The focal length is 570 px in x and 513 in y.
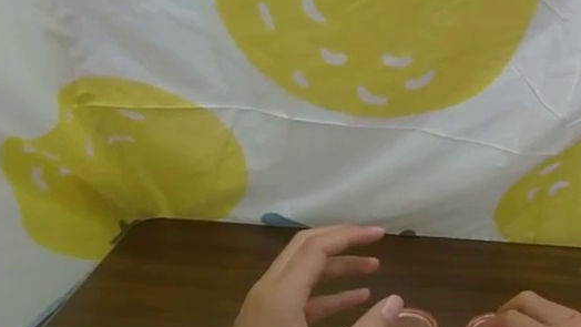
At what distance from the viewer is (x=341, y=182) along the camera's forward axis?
726 millimetres

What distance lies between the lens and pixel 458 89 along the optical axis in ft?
2.003

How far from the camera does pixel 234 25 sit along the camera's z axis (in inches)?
24.94

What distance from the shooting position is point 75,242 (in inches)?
29.88

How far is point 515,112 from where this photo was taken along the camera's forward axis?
0.584 metres

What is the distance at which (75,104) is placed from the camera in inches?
26.77

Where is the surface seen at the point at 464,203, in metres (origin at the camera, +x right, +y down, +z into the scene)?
(0.217, 0.057, 0.702)

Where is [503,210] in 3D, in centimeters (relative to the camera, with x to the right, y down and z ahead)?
(26.9, 6.8, 69.8)

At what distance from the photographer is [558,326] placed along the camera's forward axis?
13.97 inches

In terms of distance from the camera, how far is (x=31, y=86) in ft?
2.025

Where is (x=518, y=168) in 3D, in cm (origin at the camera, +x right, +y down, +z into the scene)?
(26.2, 0.6, 63.0)

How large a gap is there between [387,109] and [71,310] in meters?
0.417

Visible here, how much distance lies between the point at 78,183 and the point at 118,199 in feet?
0.207

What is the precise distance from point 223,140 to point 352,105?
163mm

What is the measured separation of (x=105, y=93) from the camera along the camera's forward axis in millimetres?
674
